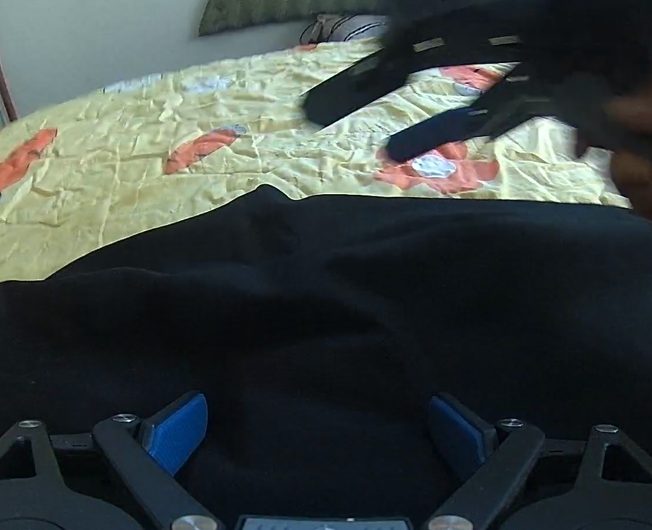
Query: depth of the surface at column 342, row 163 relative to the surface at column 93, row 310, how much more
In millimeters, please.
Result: 127
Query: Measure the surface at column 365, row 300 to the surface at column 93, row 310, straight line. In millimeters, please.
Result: 130
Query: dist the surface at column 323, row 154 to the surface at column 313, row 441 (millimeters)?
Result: 243
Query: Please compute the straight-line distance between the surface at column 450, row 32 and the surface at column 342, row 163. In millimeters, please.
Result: 189
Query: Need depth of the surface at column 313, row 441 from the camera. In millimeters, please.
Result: 138
